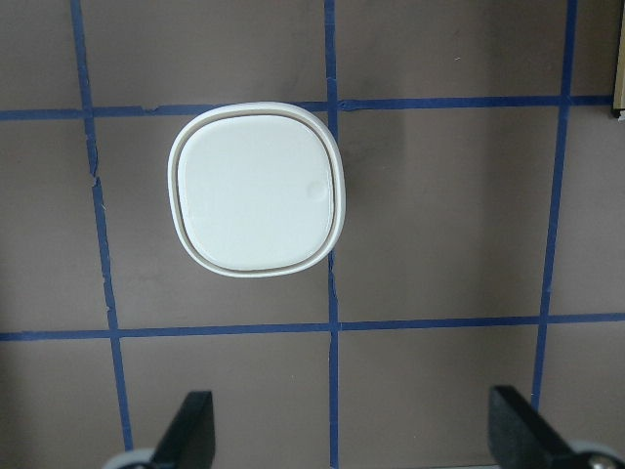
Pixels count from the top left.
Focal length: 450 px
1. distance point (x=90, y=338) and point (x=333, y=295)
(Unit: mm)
276 millimetres
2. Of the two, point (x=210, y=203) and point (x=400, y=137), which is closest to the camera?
point (x=210, y=203)
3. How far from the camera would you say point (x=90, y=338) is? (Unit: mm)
503 millimetres
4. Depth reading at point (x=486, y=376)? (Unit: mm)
528 millimetres
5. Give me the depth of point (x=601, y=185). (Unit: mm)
481 millimetres
